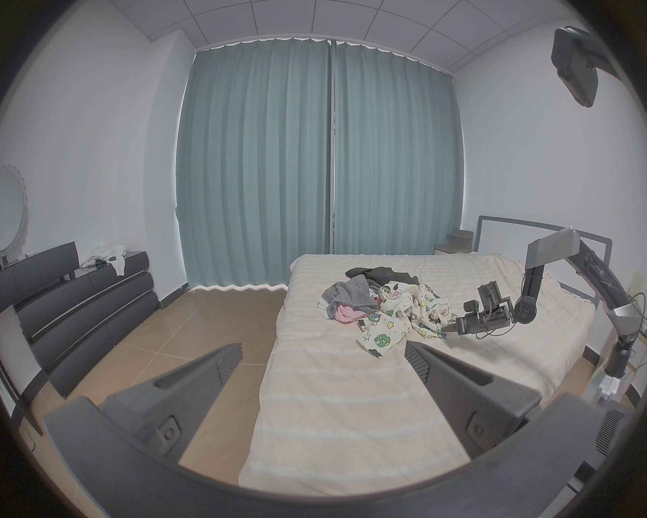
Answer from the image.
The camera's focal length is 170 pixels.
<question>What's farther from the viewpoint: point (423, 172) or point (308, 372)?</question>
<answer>point (423, 172)</answer>
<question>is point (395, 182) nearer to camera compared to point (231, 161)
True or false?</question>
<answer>false</answer>
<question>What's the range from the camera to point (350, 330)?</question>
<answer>0.53 m</answer>
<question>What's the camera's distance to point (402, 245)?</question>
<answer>1.85 m</answer>
